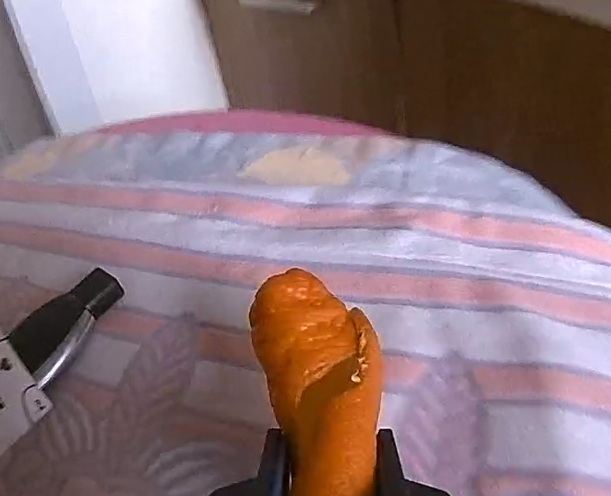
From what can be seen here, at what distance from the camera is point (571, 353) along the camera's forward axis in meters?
0.14

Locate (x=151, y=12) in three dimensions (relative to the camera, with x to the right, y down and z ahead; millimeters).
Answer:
(-211, -330, 626)

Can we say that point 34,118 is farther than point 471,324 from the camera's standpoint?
Yes

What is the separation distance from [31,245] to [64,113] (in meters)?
0.46

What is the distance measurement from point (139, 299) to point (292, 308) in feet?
0.32

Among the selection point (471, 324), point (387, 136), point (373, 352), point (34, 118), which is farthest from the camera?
point (34, 118)

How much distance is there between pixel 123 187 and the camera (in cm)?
25.9

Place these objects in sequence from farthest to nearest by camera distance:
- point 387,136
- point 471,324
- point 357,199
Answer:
point 387,136 → point 357,199 → point 471,324

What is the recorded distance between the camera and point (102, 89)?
640mm

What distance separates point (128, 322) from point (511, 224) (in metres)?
0.16

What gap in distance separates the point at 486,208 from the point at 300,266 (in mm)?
79

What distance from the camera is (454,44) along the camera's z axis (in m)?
0.35

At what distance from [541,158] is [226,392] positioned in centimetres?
28.2

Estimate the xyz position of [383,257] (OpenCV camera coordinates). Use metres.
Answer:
(0.029, 0.003, 0.189)

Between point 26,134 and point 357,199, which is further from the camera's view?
point 26,134

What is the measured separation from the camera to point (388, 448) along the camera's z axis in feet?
0.33

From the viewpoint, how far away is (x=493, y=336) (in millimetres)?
156

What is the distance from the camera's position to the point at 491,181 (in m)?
0.22

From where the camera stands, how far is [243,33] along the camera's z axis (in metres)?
0.62

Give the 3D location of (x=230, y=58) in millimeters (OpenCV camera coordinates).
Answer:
(-109, -274, 691)

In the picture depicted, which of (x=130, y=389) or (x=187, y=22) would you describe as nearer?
(x=130, y=389)

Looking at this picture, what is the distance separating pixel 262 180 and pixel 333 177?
34mm

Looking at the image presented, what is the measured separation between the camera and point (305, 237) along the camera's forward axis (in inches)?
8.11
